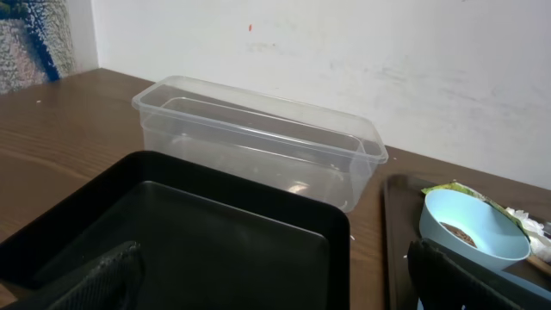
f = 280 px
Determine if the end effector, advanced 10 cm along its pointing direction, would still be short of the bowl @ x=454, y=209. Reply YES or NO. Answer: YES
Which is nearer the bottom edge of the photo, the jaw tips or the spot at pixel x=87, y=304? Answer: the spot at pixel x=87, y=304
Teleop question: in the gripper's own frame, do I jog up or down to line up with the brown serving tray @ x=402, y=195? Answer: down
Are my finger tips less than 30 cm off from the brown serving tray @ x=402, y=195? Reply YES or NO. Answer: NO
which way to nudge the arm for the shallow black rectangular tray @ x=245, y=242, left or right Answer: left
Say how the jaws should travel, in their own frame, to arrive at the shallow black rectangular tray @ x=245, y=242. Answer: left by 3.5 cm; down by 15.0 cm; forward by 16.5 cm
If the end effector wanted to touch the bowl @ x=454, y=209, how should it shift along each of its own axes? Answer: right by 25.1 cm; down by 17.1 cm; forward by 25.1 cm
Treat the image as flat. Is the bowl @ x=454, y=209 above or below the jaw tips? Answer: above
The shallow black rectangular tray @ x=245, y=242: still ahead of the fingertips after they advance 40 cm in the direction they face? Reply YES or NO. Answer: NO
